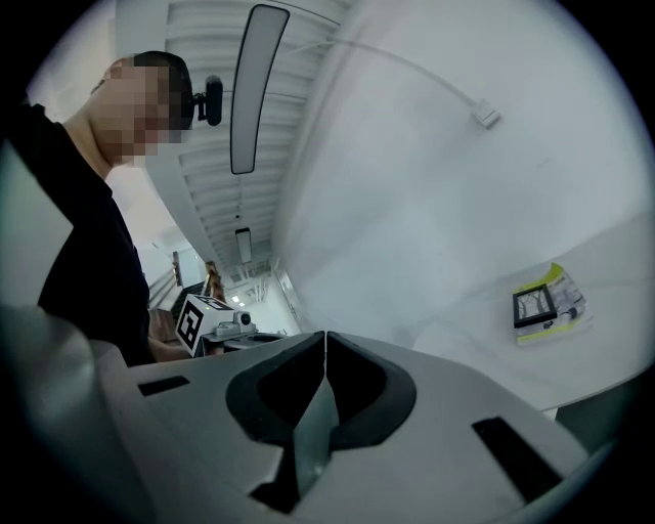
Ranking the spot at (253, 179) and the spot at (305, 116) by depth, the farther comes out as the spot at (253, 179).
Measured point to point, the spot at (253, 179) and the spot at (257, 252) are 2.1 m apart.
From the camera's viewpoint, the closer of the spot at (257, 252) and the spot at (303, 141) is the spot at (303, 141).
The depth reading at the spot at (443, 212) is 0.6 m.
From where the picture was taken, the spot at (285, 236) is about 2.4 m away.
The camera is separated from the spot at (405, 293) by 0.9 m.
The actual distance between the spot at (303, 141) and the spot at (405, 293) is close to 1.5 m.
